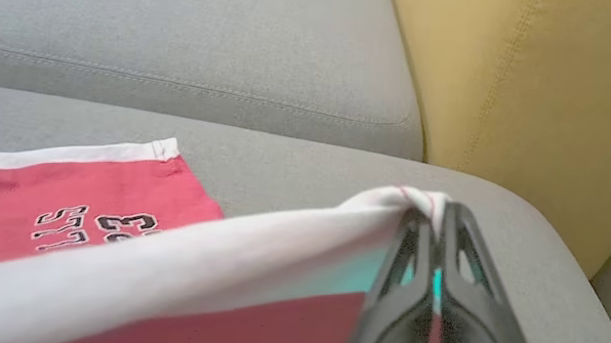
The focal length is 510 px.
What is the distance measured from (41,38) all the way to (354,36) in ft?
1.294

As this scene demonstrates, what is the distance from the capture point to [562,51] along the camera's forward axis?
50.7 cm

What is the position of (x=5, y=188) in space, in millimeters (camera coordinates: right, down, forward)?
(-174, 11, 348)

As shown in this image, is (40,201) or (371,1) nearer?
(40,201)

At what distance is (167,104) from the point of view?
2.003ft

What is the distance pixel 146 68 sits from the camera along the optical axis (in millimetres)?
614

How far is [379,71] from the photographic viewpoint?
0.721 metres

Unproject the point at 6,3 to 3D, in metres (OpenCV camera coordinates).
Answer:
(-0.329, -0.189, 0.659)

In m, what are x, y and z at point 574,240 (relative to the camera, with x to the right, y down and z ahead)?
(0.376, 0.098, 0.651)

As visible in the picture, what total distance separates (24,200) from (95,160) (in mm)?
56

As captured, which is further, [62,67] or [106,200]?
[62,67]

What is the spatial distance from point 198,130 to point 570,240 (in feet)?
1.678

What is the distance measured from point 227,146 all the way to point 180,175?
0.057 meters

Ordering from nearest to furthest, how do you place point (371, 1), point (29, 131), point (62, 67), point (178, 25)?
point (29, 131), point (62, 67), point (178, 25), point (371, 1)

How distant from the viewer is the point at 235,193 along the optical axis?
39.0cm

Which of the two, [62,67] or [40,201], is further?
[62,67]

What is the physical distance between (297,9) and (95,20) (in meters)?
0.280

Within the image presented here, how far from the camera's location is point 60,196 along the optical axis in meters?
0.352

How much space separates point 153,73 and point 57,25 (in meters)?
0.119

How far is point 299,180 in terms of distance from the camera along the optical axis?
0.419 metres

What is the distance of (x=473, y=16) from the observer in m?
0.617

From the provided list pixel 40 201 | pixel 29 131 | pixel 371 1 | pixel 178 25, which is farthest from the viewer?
pixel 371 1

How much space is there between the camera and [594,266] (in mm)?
682
